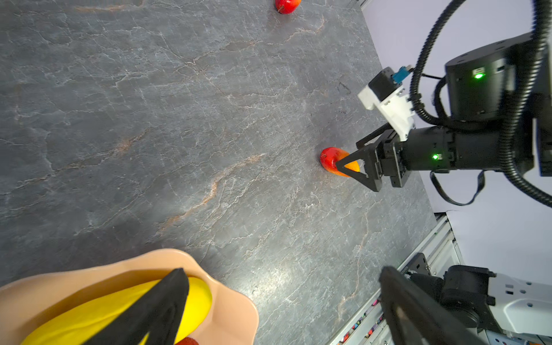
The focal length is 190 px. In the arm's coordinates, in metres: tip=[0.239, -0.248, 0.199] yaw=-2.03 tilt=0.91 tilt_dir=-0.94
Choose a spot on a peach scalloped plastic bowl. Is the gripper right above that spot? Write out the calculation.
Peach scalloped plastic bowl: pixel (49, 301)
Where the gripper would land: (201, 255)
Gap right in the image ≈ -0.112 m
Gap up in the image ≈ -0.021 m
Image right, in the arm's axes = (cos(yaw), sin(yaw)) = (cos(-2.03), sin(-2.03)) = (-0.443, -0.896)
Image up, in the arm's axes = (-sin(yaw), cos(yaw)) = (0.896, -0.443)
Move = gap right * image right + gap up * image up = -0.112 * (-0.443, -0.896) + (-0.021) * (0.896, -0.443) = (0.031, 0.110) m
New position = tip + move = (0.239, -0.248) + (0.031, 0.110) = (0.270, -0.138) m
Distance to move = sqrt(0.031^2 + 0.110^2) = 0.114 m
Lined up (within 0.02 m)? 0.114 >= 0.02, so no
